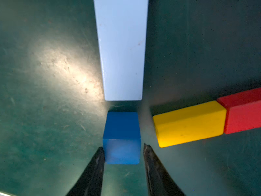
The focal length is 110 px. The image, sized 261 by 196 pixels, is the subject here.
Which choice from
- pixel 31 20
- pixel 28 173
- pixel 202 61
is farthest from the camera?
pixel 28 173

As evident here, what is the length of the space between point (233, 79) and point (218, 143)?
74 mm

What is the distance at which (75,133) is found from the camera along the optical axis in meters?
0.112

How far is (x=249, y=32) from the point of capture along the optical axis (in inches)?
3.25

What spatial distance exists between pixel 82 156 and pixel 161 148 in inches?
3.71

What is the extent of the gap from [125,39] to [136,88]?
0.102ft

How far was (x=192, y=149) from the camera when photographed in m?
0.138

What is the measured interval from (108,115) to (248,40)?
0.118 m

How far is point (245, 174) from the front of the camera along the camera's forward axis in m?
0.171

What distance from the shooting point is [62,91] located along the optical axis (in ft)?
0.293

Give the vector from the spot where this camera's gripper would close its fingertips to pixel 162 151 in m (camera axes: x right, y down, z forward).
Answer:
(0.041, 0.010, 0.041)

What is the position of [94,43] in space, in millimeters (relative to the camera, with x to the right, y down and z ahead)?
(-26, -36, 75)

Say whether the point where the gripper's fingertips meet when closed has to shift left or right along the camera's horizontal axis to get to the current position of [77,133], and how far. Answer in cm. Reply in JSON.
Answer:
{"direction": "left", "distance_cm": 5.3}

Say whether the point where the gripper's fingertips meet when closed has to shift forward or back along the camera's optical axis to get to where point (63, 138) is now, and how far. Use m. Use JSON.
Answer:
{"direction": "forward", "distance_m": 0.019}

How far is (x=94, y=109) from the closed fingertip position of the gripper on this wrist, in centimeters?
5.0

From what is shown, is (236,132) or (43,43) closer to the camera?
(43,43)

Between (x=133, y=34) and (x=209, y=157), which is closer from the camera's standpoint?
(x=133, y=34)

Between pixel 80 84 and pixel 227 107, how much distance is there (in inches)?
4.79

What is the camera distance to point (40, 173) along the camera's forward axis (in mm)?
140

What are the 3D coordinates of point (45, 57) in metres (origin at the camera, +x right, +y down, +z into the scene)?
(-0.064, -0.028, 0.076)

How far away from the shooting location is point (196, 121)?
99 mm

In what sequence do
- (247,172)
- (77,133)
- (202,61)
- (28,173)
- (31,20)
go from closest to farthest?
1. (31,20)
2. (202,61)
3. (77,133)
4. (28,173)
5. (247,172)

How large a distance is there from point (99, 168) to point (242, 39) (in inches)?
5.16

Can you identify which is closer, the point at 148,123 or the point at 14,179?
the point at 148,123

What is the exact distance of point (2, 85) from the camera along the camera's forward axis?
0.268 ft

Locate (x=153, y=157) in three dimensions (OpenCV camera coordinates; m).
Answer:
(0.016, 0.039, 0.081)

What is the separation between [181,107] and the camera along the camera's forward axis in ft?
0.354
